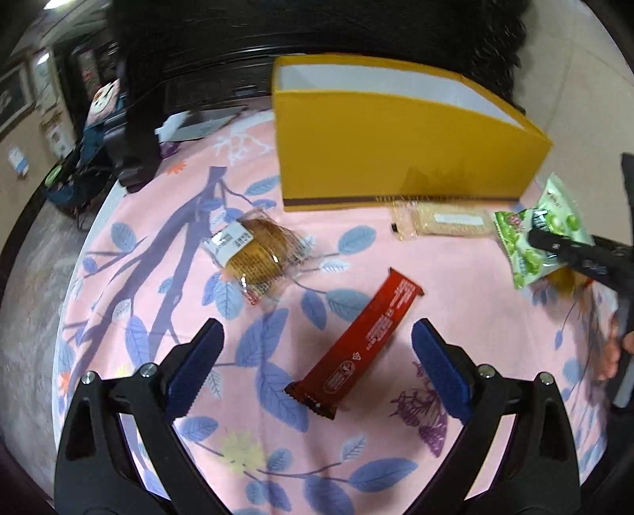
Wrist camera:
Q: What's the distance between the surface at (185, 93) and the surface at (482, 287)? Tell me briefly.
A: About 0.505m, straight-line.
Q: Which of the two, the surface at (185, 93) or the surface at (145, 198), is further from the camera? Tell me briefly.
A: The more distant is the surface at (185, 93).
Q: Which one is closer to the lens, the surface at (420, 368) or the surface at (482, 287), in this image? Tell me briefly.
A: The nearer one is the surface at (420, 368).
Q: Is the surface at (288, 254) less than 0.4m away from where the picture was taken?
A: Yes
